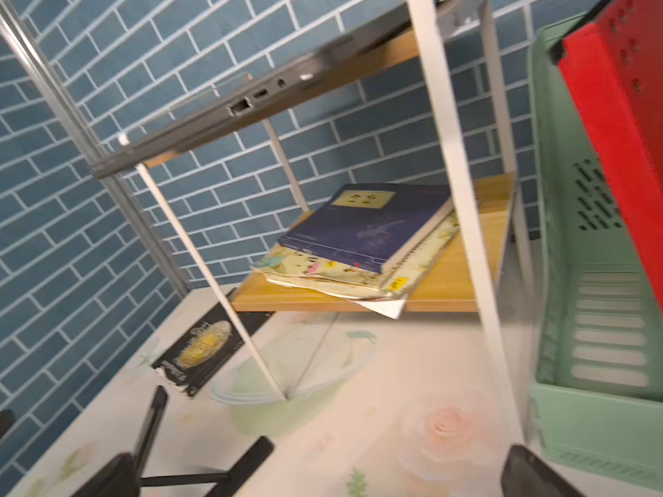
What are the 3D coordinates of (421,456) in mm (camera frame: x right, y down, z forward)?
(90, 198, 382)

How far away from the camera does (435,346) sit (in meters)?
0.49

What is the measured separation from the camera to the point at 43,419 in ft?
2.25

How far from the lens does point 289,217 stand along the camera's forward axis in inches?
30.30

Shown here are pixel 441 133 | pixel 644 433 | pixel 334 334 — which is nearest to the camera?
pixel 441 133

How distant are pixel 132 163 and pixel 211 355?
455mm

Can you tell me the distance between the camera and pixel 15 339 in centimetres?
66.7

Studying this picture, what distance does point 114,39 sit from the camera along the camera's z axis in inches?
26.58

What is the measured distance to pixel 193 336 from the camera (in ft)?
2.40

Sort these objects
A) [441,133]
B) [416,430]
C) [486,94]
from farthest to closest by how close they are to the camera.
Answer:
1. [486,94]
2. [416,430]
3. [441,133]

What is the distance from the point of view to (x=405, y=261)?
353 mm

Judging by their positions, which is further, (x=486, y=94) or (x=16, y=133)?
(x=16, y=133)

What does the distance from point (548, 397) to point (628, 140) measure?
185mm

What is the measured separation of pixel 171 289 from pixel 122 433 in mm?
423

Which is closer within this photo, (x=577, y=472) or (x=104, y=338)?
(x=577, y=472)

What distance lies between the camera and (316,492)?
1.281 ft

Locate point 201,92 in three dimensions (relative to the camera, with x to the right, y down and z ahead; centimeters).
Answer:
(-24.3, -26.9, 67.7)

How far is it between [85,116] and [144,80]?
22.0 centimetres

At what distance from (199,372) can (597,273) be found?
0.60 metres

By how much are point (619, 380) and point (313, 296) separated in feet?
0.99

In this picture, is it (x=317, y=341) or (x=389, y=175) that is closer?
(x=317, y=341)

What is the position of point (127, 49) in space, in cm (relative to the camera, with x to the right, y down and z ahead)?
(-38.6, -34.8, 67.9)

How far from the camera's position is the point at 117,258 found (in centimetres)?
85.3
